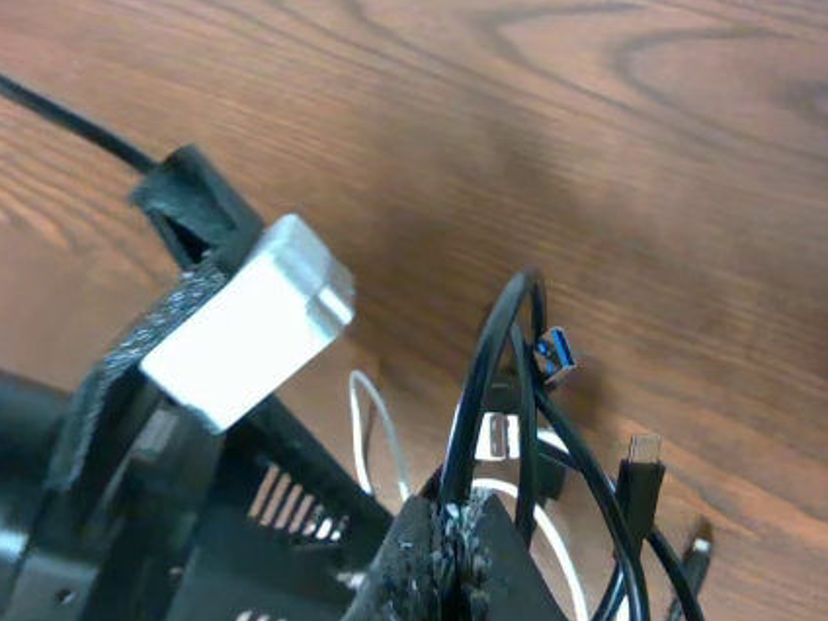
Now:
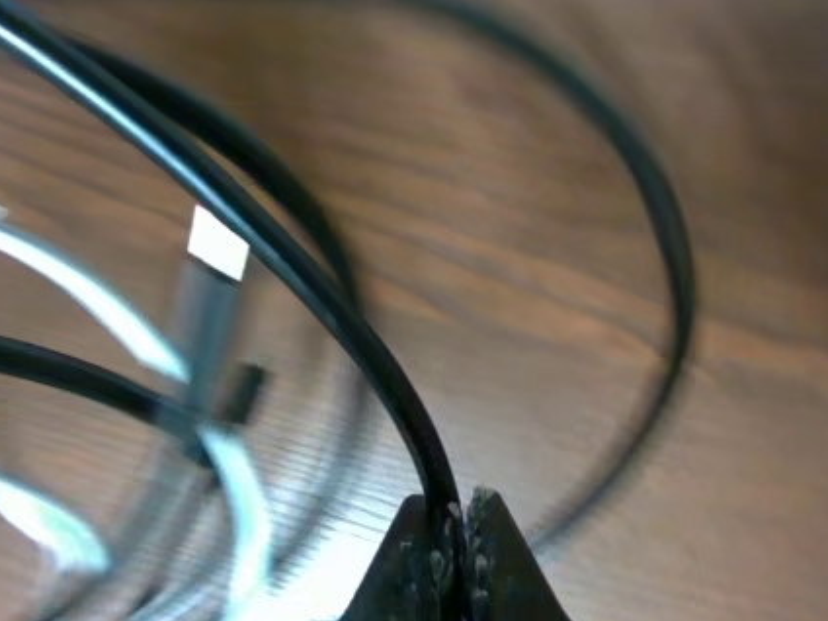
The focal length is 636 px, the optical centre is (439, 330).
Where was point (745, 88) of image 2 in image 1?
[803, 311]
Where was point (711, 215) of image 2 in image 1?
[767, 404]
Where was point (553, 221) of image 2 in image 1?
[640, 388]
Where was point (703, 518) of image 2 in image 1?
out of view
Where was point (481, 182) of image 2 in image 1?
[587, 349]
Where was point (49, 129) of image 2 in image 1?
hidden
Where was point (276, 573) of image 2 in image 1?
out of view
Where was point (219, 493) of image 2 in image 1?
hidden
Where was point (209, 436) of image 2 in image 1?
hidden
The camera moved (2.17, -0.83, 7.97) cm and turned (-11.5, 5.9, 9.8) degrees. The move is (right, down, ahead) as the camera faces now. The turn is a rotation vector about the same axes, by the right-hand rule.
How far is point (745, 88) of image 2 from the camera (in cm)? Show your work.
Same point in image 1: (803, 311)
Lens distortion: small
Without the rotation = (803, 311) rotated by (11.5, -5.9, -9.8) degrees = (713, 129)
Parallax in y = 129 - 88 = 41 px
Pixels from centre = 129 - 330 = -201 px
Depth = (focal length · move down - pixels from centre · move ahead) / parallax = (636 · (-0.83) - (-201) · 7.97) / 41 = (-527.88 - (-1601.97)) / 41 = 1074.09 / 41 = 26.2 cm
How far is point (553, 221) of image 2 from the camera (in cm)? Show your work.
Same point in image 1: (640, 388)
Lens distortion: small
Without the rotation = (640, 388) rotated by (11.5, -5.9, -9.8) degrees = (567, 232)
Parallax in x = 567 - 553 = 14 px
Pixels from centre = 567 - 439 = 128 px
Depth = (focal length · move right - pixels from centre · move ahead) / parallax = (636 · 2.17 - 128 · 7.97) / 14 = (1380.12 - 1020.16) / 14 = 359.96 / 14 = 25.7 cm
